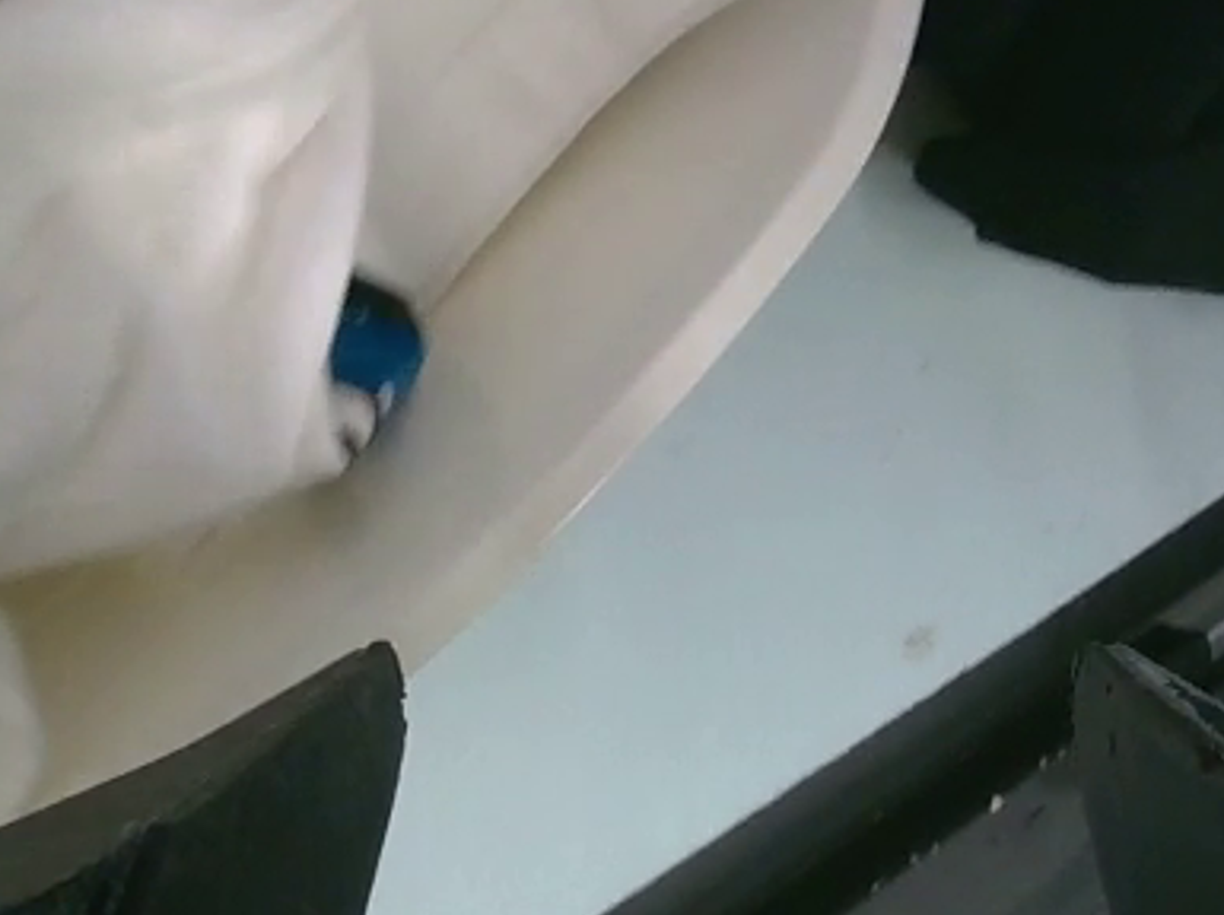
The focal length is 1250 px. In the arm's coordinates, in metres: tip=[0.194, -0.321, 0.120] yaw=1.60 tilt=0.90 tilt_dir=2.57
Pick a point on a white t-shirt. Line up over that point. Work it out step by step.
White t-shirt: pixel (68, 173)
Where the gripper would land: (400, 541)
Offset right in the image ≈ -0.061 m
Offset up in the image ≈ 0.059 m
Image right, in the arm's axes = (cos(yaw), sin(yaw)) = (cos(1.60), sin(1.60)) = (-0.029, 1.000)
Image up, in the arm's axes = (-sin(yaw), cos(yaw)) = (-1.000, -0.029)
Move = offset right × image right + offset up × image up = -0.061 × (-0.029, 1.000) + 0.059 × (-1.000, -0.029) = (-0.057, -0.063) m
New position = tip + move = (0.194, -0.321) + (-0.057, -0.063) = (0.137, -0.384) m
Length of the move = √((-0.057)² + (-0.063)²) = 0.085 m
Lined up already (within 0.02 m)? 0.085 ≥ 0.02, so no
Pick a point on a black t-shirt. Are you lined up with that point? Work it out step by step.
Black t-shirt: pixel (1209, 14)
Where the gripper would land: (400, 541)
Offset right in the image ≈ 0.141 m
Offset up in the image ≈ 0.100 m
Image right, in the arm's axes = (cos(yaw), sin(yaw)) = (cos(1.60), sin(1.60)) = (-0.029, 1.000)
Image up, in the arm's axes = (-sin(yaw), cos(yaw)) = (-1.000, -0.029)
Move = offset right × image right + offset up × image up = 0.141 × (-0.029, 1.000) + 0.100 × (-1.000, -0.029) = (-0.104, 0.138) m
New position = tip + move = (0.194, -0.321) + (-0.104, 0.138) = (0.090, -0.183) m
Length of the move = √((-0.104)² + 0.138²) = 0.173 m
Lined up (within 0.02 m)? 0.173 ≥ 0.02, so no
